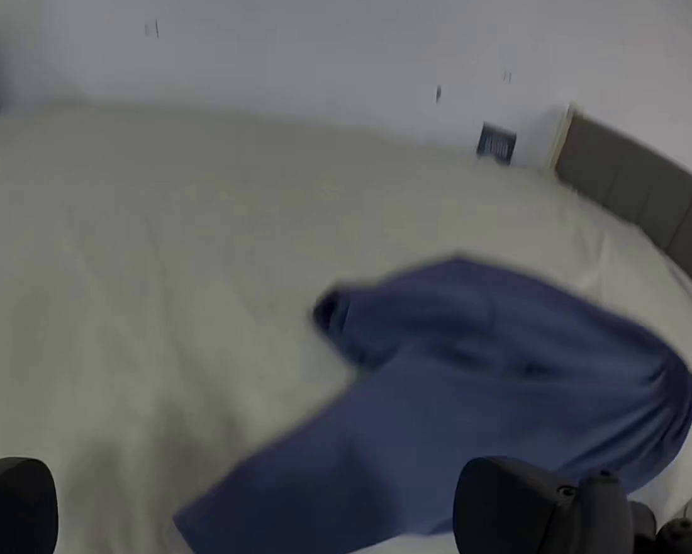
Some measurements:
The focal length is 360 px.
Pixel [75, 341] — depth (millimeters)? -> Roughly 218mm.
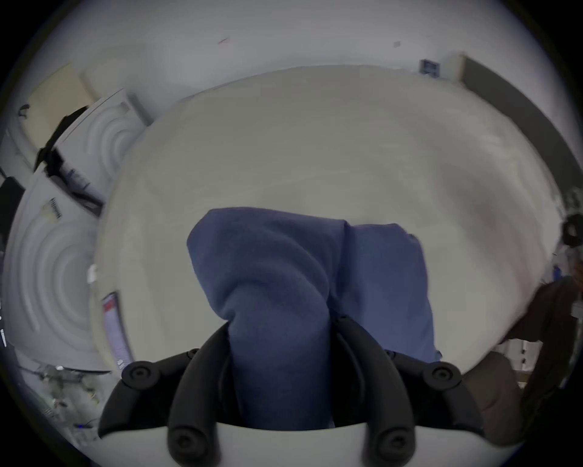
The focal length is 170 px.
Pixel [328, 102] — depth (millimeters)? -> Roughly 314mm.
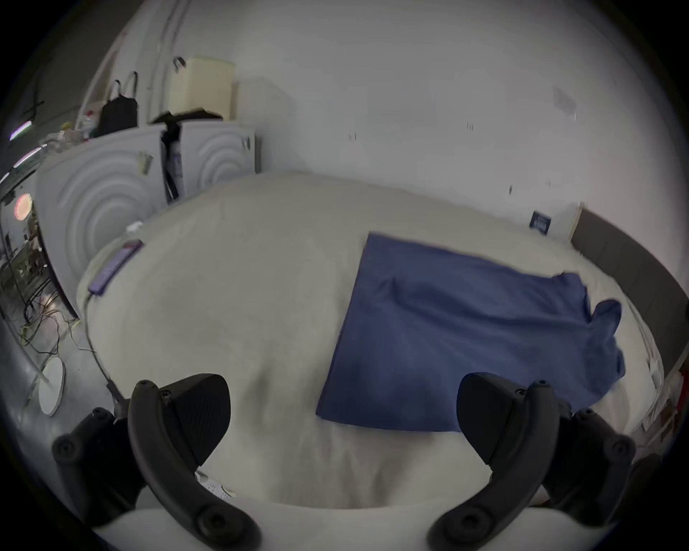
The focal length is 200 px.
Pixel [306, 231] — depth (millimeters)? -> Roughly 393mm.
